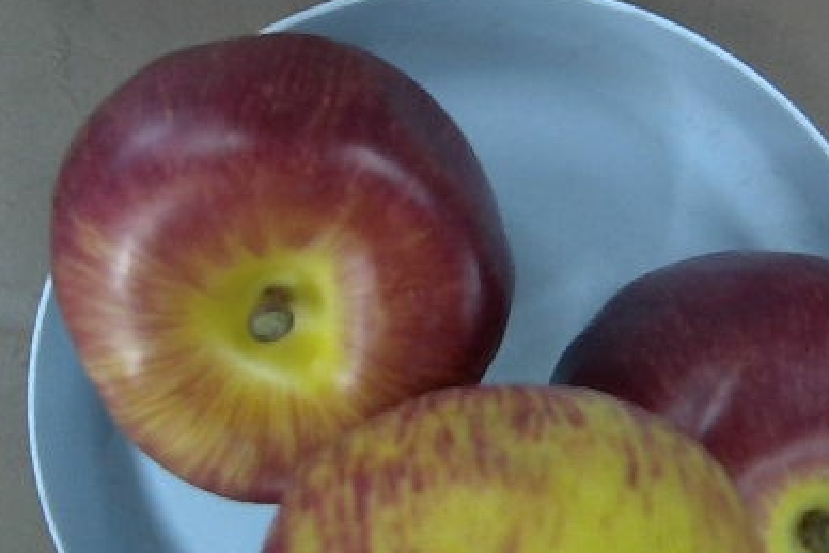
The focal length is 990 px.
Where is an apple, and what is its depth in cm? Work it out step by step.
Location: (280, 261)
Edge pixels: (81, 358), (460, 134)
Size in pixels = √((460 − 81)² + (358 − 134)²) = 440 px
True size ≈ 6.8 cm
Distance from the camera = focal length × true size ÷ size in pixels = 990 × 6.8 ÷ 440 = 15.3 cm
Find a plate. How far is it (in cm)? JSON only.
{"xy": [637, 152], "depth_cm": 20.7}
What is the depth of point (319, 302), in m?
0.148
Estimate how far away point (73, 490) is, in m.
0.213
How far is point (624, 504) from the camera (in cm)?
10.5
